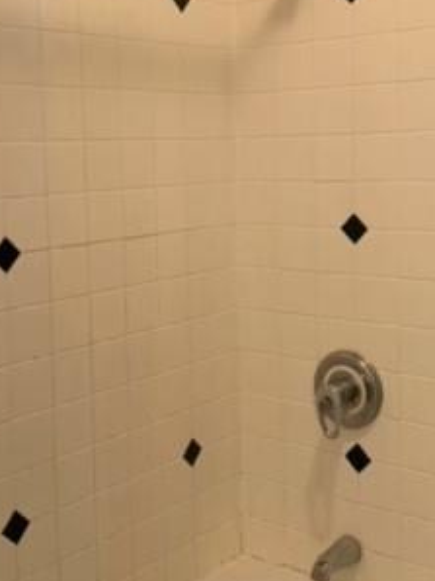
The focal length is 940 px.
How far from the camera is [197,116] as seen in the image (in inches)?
86.1

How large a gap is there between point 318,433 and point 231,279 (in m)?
0.43

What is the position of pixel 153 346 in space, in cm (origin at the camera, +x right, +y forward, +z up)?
(-14, 211, -12)

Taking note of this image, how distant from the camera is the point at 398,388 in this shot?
6.91 ft

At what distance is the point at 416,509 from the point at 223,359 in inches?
22.6

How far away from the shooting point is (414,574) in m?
2.14

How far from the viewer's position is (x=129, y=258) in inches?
80.0

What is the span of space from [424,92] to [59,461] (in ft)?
3.53

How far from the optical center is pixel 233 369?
2.36 meters

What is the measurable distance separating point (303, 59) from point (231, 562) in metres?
1.25

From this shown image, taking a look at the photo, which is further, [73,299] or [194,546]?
[194,546]

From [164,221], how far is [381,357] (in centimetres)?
58

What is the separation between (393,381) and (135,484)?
618 mm

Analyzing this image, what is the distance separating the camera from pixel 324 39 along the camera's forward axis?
210 centimetres

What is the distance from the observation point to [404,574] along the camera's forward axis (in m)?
2.15

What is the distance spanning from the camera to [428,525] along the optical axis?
2.11 m

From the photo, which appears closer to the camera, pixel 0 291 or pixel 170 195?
pixel 0 291

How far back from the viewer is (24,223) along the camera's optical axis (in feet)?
5.89

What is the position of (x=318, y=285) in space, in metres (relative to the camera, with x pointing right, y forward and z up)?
(0.24, 2.20, 0.01)

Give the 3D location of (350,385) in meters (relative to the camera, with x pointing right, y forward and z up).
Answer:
(0.30, 2.14, -0.21)
